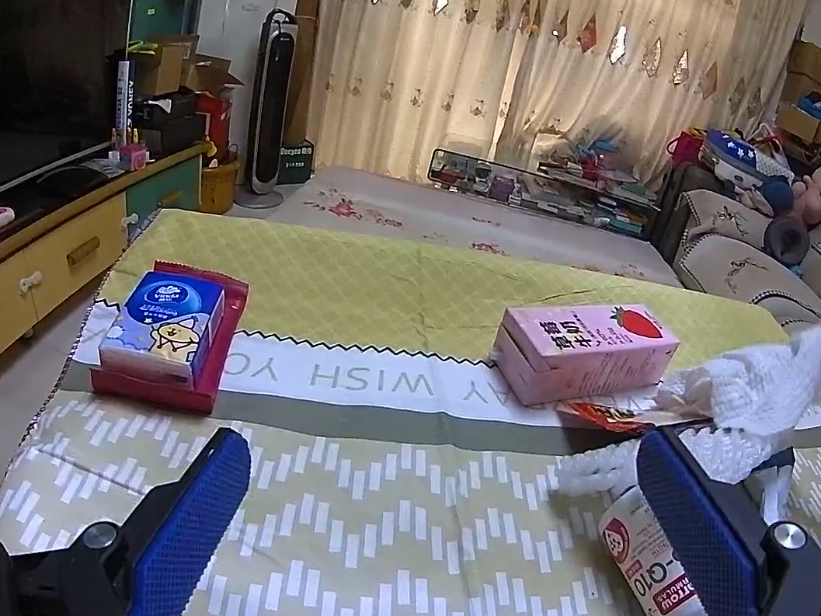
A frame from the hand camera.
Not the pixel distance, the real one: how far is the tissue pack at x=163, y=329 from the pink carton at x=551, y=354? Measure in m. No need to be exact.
Approximately 0.21 m.
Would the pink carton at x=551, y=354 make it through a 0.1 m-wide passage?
Yes.
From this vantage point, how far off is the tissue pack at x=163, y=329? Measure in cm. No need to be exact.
Approximately 21 cm.
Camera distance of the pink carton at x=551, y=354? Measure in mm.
Approximately 259 mm.
